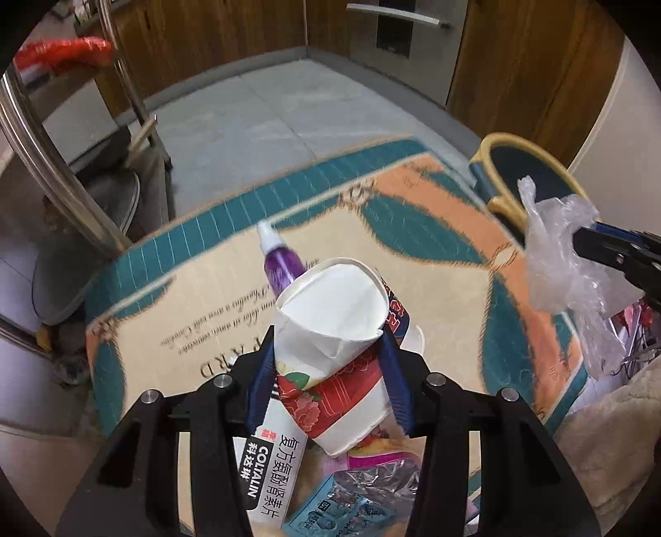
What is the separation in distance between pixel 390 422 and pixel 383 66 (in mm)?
1088

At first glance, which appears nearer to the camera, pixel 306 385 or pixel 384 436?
pixel 306 385

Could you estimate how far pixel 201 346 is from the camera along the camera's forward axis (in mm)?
195

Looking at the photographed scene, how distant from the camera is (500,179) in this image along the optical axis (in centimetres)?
24.1

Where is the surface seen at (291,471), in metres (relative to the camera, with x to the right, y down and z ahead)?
(-0.025, 0.137, 0.133)

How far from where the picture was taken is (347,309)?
10.8 centimetres

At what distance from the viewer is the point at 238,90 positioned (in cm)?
93.9

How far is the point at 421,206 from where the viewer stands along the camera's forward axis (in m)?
0.259

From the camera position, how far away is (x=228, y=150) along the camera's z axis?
686 millimetres

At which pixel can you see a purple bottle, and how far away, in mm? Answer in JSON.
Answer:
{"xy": [281, 264], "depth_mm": 204}

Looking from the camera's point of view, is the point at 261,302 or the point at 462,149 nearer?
the point at 261,302

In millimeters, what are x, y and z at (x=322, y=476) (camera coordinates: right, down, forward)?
(-4, 153, 145)

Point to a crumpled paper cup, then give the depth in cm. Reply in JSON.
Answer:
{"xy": [330, 330], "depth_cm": 10.1}

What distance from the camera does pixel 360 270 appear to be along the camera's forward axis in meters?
0.120

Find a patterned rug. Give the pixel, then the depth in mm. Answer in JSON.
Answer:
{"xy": [434, 231], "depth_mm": 245}

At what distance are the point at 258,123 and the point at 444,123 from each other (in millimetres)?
631

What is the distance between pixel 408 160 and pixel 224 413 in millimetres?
316

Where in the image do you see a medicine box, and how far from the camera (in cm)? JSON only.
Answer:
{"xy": [269, 474], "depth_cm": 13.1}

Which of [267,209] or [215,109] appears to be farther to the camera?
[215,109]

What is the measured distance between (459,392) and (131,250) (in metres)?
0.319

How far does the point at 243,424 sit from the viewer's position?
0.201 feet
